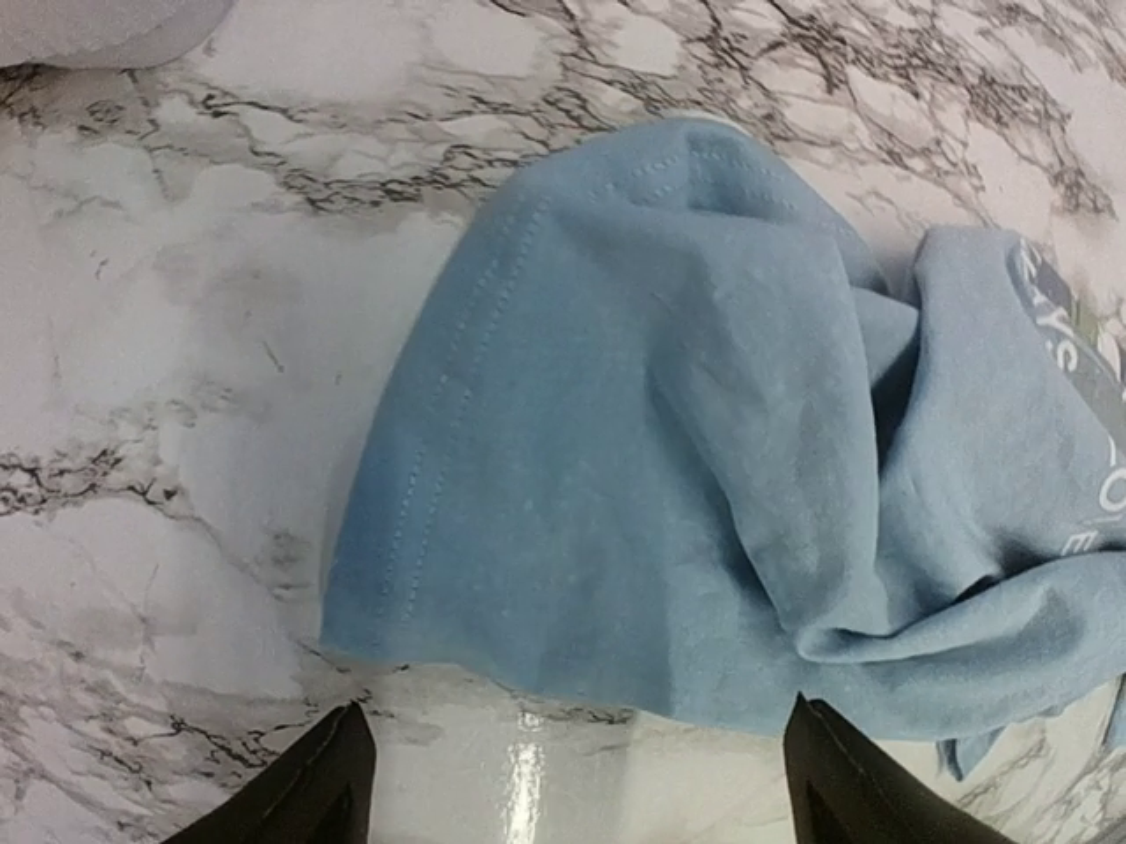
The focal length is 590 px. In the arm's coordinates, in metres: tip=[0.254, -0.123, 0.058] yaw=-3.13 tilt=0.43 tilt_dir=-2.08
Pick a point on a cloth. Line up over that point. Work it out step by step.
Cloth: at (694, 473)
Spot straight below the gripper: (536, 637)
Gap right in the image ≈ 0.038 m
Gap up in the image ≈ 0.041 m
Image right, in the arm's axes = (cos(yaw), sin(yaw)) = (cos(-3.13), sin(-3.13)) = (-1.000, -0.012)
Image up, in the arm's axes = (-sin(yaw), cos(yaw)) = (0.012, -1.000)
Move = gap right * image right + gap up * image up = 0.038 * (-1.000, -0.012) + 0.041 * (0.012, -1.000) = (-0.038, -0.041) m
New position = tip + move = (0.254, -0.123) + (-0.038, -0.041) = (0.216, -0.164) m
Distance to move = sqrt((-0.038)^2 + (-0.041)^2) = 0.056 m
Already lined up (within 0.02 m)? 0.056 >= 0.02, so no
